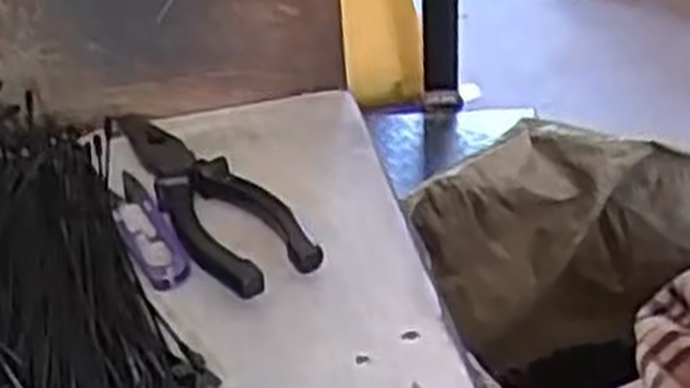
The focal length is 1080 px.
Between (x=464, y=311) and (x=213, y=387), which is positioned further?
(x=464, y=311)

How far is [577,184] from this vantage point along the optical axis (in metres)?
0.839

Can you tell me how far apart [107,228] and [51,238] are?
0.030 metres

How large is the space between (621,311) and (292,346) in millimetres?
602

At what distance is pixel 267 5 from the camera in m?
0.602

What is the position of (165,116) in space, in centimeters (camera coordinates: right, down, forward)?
(-10.1, -4.4, 61.0)

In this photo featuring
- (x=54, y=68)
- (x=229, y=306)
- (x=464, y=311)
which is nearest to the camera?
(x=229, y=306)

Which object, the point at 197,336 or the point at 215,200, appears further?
the point at 215,200

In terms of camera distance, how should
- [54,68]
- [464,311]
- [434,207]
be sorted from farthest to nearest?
1. [464,311]
2. [434,207]
3. [54,68]

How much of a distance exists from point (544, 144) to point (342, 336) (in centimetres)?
42.4

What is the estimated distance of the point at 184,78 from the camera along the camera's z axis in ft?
1.969

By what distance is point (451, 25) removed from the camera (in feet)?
7.649

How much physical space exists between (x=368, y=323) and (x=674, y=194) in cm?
44.5

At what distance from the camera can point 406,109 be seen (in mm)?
1920

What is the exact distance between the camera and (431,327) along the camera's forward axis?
0.447 metres

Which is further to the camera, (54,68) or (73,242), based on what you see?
(54,68)

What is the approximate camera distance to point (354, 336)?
449 mm

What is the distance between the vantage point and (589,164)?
826 millimetres

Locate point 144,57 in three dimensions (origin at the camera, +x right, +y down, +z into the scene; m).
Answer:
(-0.110, -0.075, 0.593)

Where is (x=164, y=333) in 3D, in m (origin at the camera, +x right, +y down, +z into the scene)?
(-0.076, 0.059, 0.448)

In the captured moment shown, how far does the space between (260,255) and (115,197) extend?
0.325 feet

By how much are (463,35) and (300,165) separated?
1.732 metres

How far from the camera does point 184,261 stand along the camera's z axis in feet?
1.601
